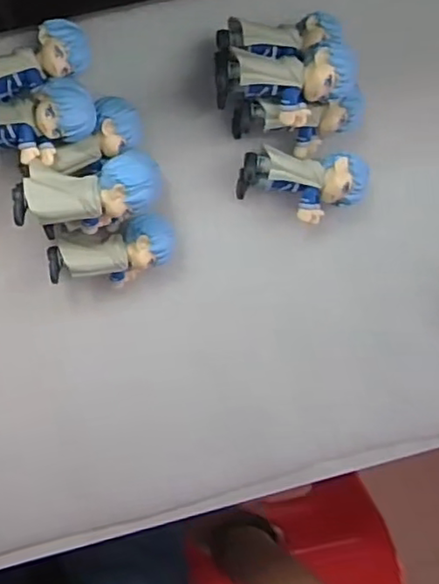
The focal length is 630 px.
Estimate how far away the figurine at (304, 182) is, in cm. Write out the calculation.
Edges: (237, 179), (365, 192)
Real span ≈ 6.5 cm
Span in the image = sqrt((365 - 237)^2 + (192 - 179)^2) = 129 px
Distance = focal length * real span / span in the image = 630 * 6.5 / 129 = 31.7 cm
